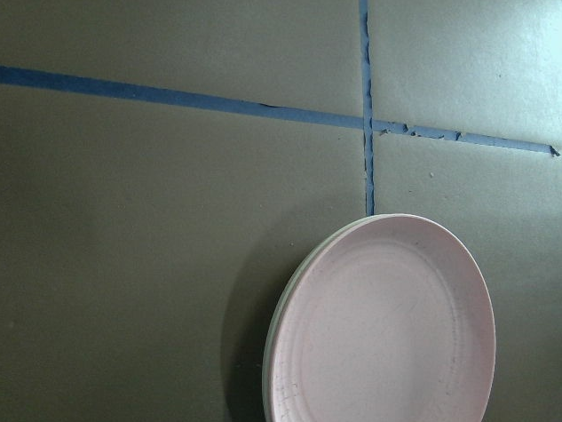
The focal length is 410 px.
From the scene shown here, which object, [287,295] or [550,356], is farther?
[550,356]

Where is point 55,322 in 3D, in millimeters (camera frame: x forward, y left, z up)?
(235, 129, -64)

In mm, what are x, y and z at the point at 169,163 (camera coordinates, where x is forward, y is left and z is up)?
(271, 73, 31)

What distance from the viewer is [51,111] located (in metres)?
0.24

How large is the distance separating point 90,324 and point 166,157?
112mm

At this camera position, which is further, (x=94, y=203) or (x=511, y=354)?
(x=511, y=354)

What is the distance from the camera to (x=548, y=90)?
1.689ft

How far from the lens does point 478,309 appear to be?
1.228ft

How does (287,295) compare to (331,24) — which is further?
(331,24)

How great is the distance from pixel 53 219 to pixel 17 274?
1.36 inches

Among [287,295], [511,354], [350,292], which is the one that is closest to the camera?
[287,295]

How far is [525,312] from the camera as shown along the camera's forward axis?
18.52 inches

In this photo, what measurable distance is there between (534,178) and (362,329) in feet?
1.03

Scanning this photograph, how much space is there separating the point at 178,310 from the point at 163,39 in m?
0.18

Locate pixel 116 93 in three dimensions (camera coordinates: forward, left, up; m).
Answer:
(0.257, 0.102, 0.073)

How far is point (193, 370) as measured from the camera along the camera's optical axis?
0.897ft

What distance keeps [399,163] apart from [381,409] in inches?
8.35

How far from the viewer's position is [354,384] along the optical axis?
1.066ft

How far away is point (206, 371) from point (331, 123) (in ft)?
0.70

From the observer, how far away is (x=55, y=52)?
0.24 metres

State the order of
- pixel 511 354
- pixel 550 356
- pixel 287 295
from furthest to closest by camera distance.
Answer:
pixel 550 356
pixel 511 354
pixel 287 295

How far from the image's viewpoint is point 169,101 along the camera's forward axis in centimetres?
27.3

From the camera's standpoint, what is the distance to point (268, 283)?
30.4 centimetres
